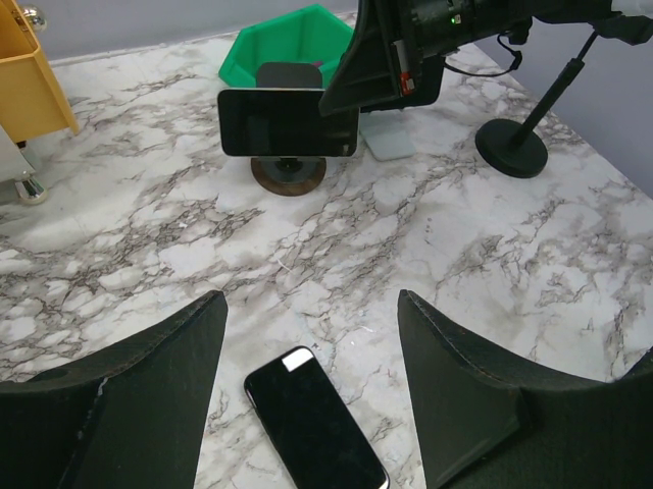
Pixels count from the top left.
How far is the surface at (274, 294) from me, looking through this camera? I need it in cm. 41.7
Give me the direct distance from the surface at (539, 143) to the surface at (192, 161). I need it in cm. 51.0
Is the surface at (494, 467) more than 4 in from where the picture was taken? no
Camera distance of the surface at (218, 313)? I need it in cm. 14.0
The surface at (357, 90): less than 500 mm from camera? yes
